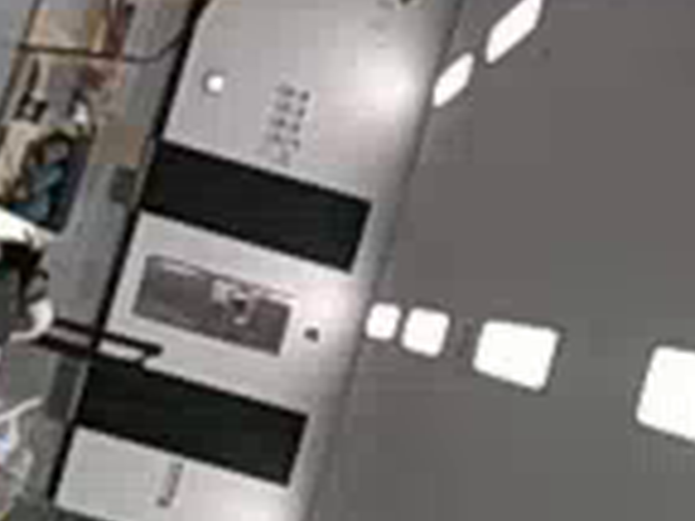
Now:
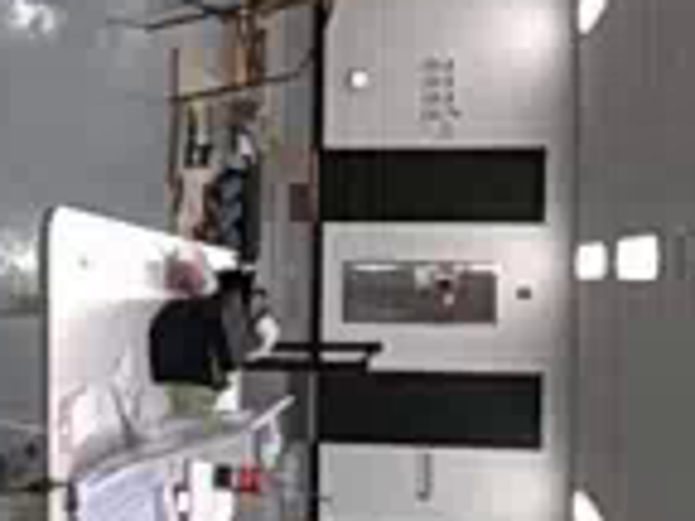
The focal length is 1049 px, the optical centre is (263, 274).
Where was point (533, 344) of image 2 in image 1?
[306, 385]
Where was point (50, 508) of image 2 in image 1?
out of view
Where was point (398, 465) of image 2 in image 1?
[146, 467]
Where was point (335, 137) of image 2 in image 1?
[176, 132]
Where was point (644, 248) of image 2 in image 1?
[434, 323]
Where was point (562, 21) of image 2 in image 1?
[419, 88]
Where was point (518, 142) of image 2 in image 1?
[347, 189]
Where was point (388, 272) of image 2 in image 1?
[189, 278]
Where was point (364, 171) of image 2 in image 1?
[194, 173]
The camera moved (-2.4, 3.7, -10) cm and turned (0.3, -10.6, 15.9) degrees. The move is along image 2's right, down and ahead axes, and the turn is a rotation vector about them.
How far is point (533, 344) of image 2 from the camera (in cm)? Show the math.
In image 1: (306, 385)
Lens distortion: small
Without the rotation = (306, 385) rotated by (-0.3, 10.6, -15.9) degrees = (533, 350)
Disparity in y = 350 - 344 = 6 px, too small to triangulate
Depth ≈ 915.9 cm
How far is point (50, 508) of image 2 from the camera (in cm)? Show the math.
In image 1: out of view, so can't triangulate
Depth ≈ 121.3 cm
